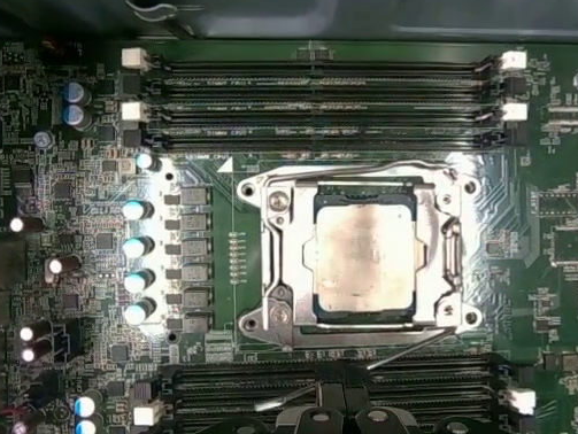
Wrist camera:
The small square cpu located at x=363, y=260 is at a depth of 0.186 meters.
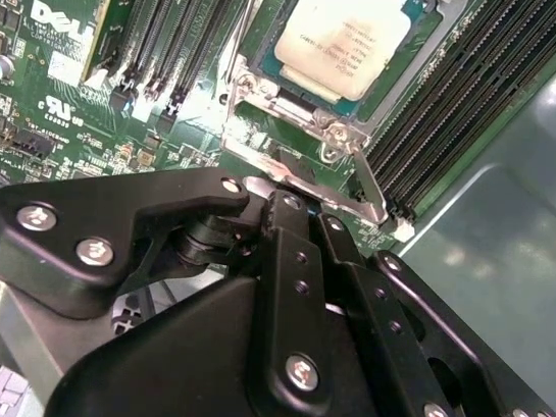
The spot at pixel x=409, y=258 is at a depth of 0.218 meters.
